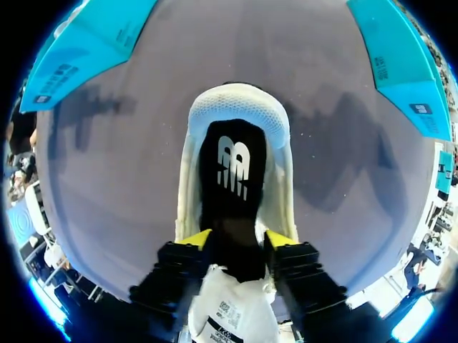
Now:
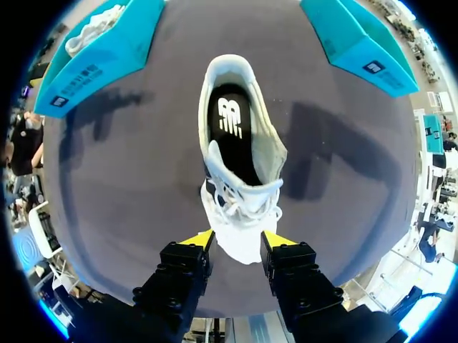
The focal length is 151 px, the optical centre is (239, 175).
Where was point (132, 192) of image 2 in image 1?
[116, 217]
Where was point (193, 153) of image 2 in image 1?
hidden
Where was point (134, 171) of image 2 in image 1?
[116, 196]
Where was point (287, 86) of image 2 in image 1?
[322, 115]
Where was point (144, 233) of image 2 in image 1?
[130, 254]
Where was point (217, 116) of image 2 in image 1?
[214, 165]
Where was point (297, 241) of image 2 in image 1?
hidden
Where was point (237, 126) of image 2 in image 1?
[243, 183]
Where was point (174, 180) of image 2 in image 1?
[160, 218]
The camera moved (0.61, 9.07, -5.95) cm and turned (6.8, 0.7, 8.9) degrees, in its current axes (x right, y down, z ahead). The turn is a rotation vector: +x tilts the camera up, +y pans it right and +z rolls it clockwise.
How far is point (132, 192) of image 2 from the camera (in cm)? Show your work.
In image 1: (116, 217)
Lens distortion: too large to triangulate
Depth by eye ~ 23.0 cm
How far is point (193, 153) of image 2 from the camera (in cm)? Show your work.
In image 1: hidden, so can't triangulate
Depth by eye ~ 23.3 cm
